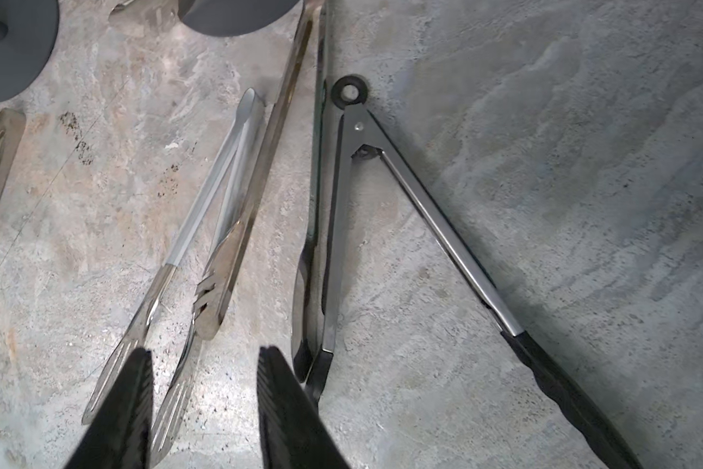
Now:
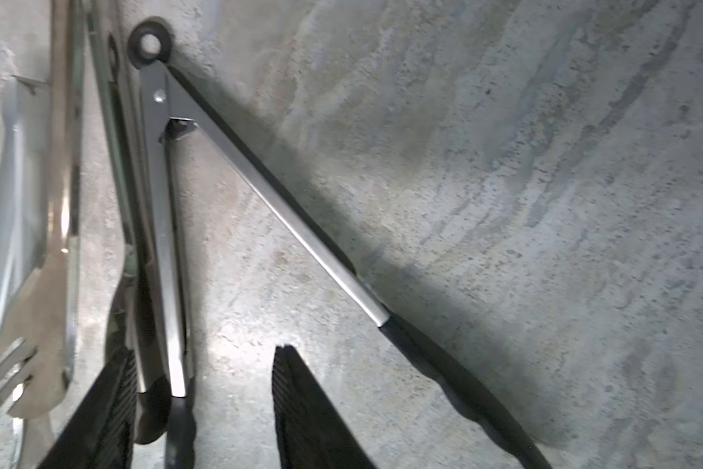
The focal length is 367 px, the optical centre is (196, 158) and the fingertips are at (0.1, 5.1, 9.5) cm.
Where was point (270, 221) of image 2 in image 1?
[420, 241]
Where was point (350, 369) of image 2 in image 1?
[470, 380]
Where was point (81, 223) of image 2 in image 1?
[261, 206]
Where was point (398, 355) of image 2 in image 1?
[519, 378]
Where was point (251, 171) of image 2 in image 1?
[423, 196]
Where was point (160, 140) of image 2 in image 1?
[351, 157]
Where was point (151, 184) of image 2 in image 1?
[332, 189]
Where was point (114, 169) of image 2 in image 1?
[310, 171]
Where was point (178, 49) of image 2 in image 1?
[371, 100]
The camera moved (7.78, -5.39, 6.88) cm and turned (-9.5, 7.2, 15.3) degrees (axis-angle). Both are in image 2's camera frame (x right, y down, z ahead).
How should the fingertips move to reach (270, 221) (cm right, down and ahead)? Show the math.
In image 1: (420, 241)
Lens distortion: small
Without the rotation = (420, 241) rotated by (9.5, -7.2, -15.3) degrees = (364, 125)
Disparity in y = 125 - 221 = -96 px
Pixels from centre = 125 - 158 = -33 px
Depth = (focal length * move down - pixels from centre * move ahead) / disparity = (367 * (-5.39) - (-33) * 6.88) / (-96) = (-1978.13 - (-227.04)) / (-96) = -1751.09 / (-96) = 18.2 cm
Right of the camera ≈ 3.6 cm
Down from the camera ≈ 2.9 cm
Offset = (right, down, depth) - fingertips = (3.6, 2.9, 18.2) - (0.1, 5.1, 9.5) = (3.5, -2.2, 8.7) cm
Between the fingers? no
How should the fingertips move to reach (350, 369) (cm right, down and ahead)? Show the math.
In image 1: (470, 380)
Lens distortion: small
Without the rotation = (470, 380) rotated by (9.5, -7.2, -15.3) degrees = (424, 229)
Disparity in y = 229 - 369 = -140 px
Pixels from centre = 229 - 158 = 71 px
Depth = (focal length * move down - pixels from centre * move ahead) / disparity = (367 * (-5.39) - 71 * 6.88) / (-140) = (-1978.13 - 488.48) / (-140) = -2466.61 / (-140) = 17.6 cm
Right of the camera ≈ 7.4 cm
Down from the camera ≈ 9.5 cm
Offset = (right, down, depth) - fingertips = (7.4, 9.5, 17.6) - (0.1, 5.1, 9.5) = (7.3, 4.4, 8.1) cm
Between the fingers? no
